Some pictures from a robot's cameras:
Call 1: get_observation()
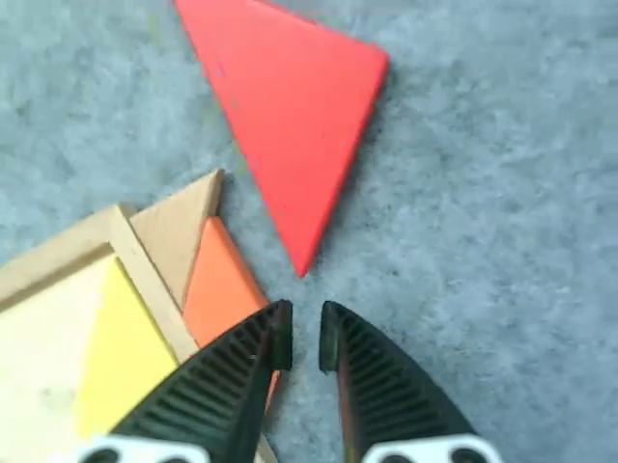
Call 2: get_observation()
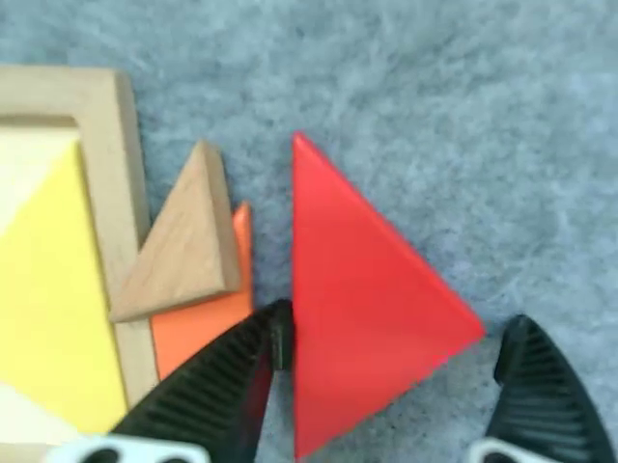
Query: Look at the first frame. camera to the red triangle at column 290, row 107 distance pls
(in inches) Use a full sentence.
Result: The depth of the red triangle at column 290, row 107 is 4.8in.
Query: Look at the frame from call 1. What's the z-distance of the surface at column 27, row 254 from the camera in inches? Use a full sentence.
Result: The depth of the surface at column 27, row 254 is 5.9in.
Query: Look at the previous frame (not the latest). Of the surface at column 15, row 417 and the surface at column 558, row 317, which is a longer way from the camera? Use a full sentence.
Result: Of the pair the surface at column 15, row 417 and the surface at column 558, row 317, the one farther out is the surface at column 15, row 417.
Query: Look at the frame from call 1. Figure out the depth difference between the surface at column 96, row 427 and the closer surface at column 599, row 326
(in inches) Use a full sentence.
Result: The additional distance from the camera to the surface at column 96, row 427, beyond the surface at column 599, row 326, is 1.2in.
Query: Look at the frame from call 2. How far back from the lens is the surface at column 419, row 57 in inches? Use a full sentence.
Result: The depth of the surface at column 419, row 57 is 3.6in.
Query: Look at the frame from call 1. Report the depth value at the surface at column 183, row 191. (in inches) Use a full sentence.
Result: The surface at column 183, row 191 has a depth from the camera of 5.3in.
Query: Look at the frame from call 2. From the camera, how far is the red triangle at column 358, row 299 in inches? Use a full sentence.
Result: The z-distance from the camera to the red triangle at column 358, row 299 is 4.0in.
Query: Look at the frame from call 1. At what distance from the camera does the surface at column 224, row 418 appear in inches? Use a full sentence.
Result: The surface at column 224, row 418 is at a depth of 3.2in.
